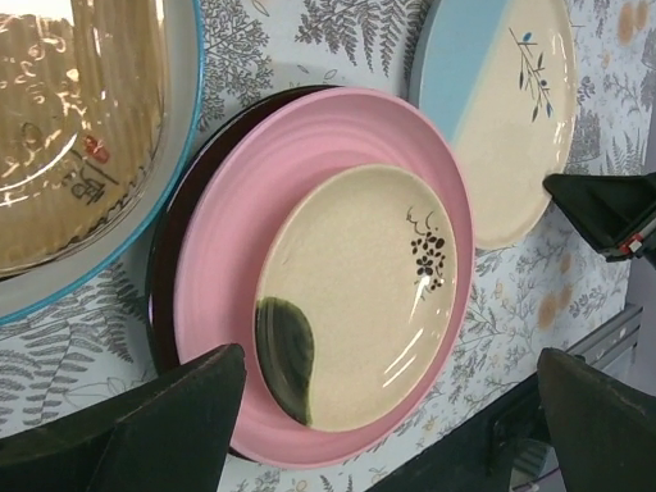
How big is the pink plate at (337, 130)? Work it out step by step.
Physical size ≈ 18.6 cm
Opposite edges: (275, 464), (373, 91)
Apparent size = √((373 - 275)² + (464 - 91)²) = 386 px
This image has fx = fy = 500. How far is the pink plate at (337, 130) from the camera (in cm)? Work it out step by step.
Distance from the camera = focal length · physical size / apparent size = 500 · 18.6 / 386 = 24.1 cm
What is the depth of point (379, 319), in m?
0.308
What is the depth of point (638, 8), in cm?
51.8
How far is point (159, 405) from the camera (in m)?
0.098
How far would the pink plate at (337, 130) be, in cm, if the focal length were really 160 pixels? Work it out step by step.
Distance from the camera = focal length · physical size / apparent size = 160 · 18.6 / 386 = 7.7 cm
